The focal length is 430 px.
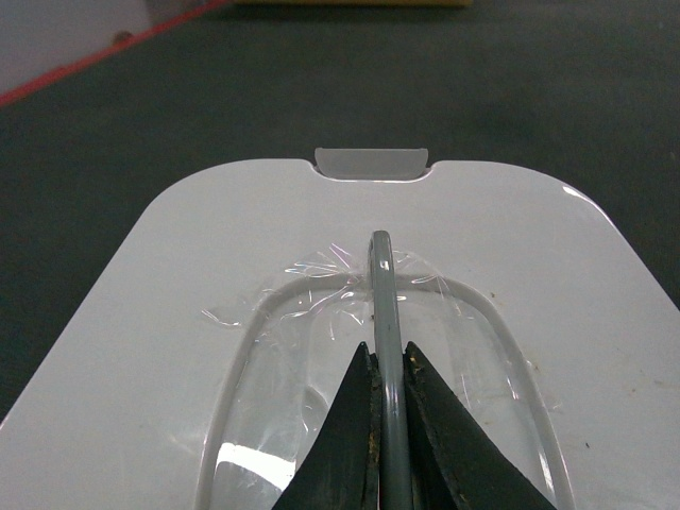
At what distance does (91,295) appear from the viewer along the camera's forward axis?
0.189 m

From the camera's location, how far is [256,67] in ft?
1.889

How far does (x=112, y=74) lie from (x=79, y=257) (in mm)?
438

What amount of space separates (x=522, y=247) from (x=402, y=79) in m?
0.392

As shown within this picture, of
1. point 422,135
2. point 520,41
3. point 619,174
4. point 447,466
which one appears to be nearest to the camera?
point 447,466

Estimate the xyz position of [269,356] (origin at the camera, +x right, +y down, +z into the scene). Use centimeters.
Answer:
(-2.7, 3.1, 14.3)

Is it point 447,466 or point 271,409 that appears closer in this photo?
point 447,466

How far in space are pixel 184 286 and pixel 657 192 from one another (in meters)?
0.308

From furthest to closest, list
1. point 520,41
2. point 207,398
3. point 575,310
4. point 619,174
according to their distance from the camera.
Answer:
point 520,41 > point 619,174 > point 575,310 > point 207,398

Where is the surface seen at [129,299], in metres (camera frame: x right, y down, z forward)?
(-0.088, 0.014, 0.170)

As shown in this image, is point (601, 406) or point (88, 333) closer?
point (601, 406)

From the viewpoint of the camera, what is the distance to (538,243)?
190mm

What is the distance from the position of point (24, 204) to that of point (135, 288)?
0.224 meters

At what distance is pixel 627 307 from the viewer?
0.527 feet

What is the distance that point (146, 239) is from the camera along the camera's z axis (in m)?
0.181

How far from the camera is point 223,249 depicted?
18.6 centimetres

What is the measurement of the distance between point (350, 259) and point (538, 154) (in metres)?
0.251

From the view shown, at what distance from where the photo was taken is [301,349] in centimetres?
14.3

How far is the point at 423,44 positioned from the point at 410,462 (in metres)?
0.676

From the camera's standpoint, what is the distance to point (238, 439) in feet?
0.408

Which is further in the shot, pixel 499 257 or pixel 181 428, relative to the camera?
pixel 499 257

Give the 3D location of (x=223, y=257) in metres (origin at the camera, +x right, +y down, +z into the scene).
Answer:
(-0.054, -0.003, 0.183)

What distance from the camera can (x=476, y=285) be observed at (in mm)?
166
